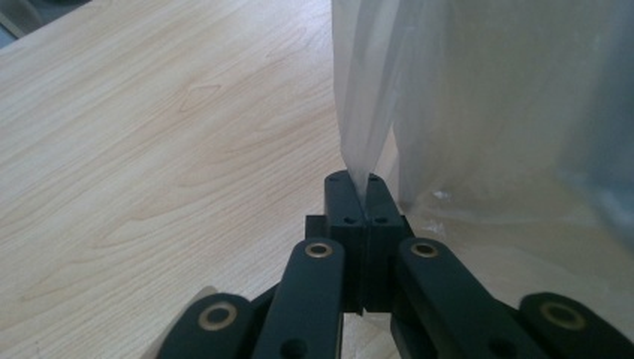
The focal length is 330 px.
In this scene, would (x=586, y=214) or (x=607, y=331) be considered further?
(x=586, y=214)

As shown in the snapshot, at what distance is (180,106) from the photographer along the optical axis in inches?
8.25

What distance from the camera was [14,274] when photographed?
169 mm

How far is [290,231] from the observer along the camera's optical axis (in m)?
0.16

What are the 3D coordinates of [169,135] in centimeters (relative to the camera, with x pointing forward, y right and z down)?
(19.9, -9.1, -2.7)

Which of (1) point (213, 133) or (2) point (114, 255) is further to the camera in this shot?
(1) point (213, 133)

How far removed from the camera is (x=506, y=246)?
0.436ft

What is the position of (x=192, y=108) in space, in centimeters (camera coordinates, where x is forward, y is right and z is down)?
(20.7, -8.1, -4.5)

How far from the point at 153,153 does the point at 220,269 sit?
8.9cm

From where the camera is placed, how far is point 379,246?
8.0 centimetres

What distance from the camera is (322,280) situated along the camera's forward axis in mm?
63

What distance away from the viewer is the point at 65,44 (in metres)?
0.26

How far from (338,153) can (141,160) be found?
118 mm

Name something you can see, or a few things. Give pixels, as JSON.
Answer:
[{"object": "film", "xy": [359, 96]}]

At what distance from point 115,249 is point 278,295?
147 millimetres

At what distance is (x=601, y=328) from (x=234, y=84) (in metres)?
0.21

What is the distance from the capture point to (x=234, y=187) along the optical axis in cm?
17.4

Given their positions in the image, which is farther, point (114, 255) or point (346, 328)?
point (114, 255)
